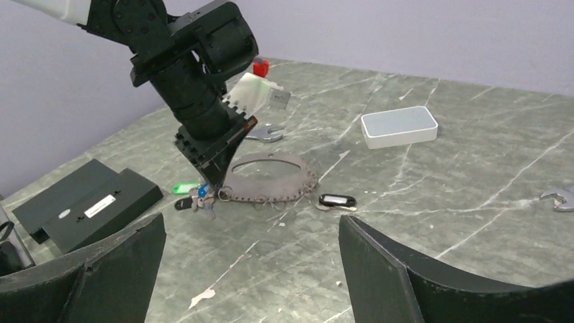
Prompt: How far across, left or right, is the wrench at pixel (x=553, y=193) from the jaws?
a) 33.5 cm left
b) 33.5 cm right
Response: b)

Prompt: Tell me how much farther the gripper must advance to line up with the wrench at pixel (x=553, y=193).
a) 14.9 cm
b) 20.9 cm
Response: a)

